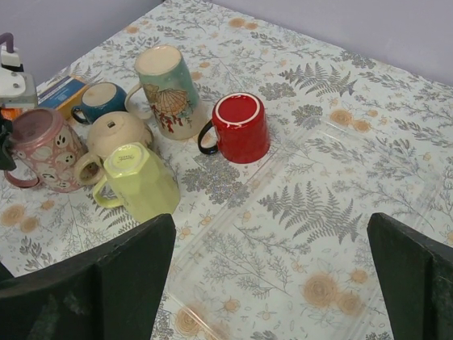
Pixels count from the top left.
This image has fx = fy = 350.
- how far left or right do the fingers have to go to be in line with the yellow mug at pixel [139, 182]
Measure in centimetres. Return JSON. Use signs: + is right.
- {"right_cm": -17.7}
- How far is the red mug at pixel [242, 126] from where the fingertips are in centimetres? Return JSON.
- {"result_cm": 38.7}
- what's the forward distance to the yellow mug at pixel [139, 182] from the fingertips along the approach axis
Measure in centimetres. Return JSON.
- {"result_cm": 21.1}
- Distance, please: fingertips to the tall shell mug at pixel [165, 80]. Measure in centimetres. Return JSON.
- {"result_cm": 44.8}
